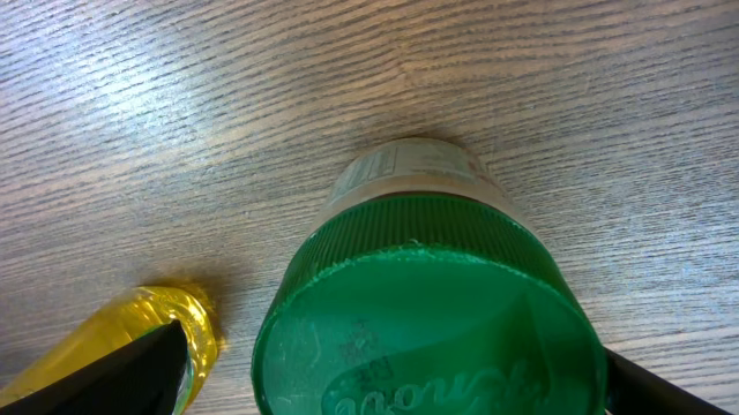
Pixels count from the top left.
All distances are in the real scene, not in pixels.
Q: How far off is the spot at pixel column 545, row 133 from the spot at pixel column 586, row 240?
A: 4.6 cm
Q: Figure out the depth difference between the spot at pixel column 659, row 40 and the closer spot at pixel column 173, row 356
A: 2.6 cm
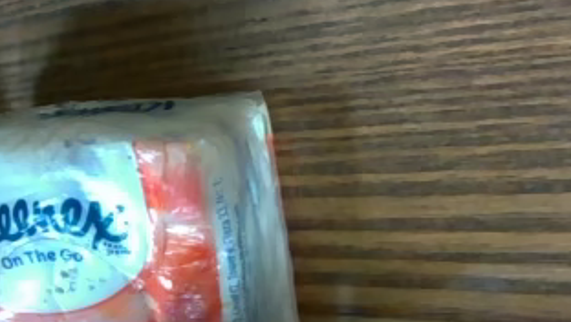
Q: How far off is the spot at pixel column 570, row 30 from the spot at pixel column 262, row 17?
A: 4.0 cm
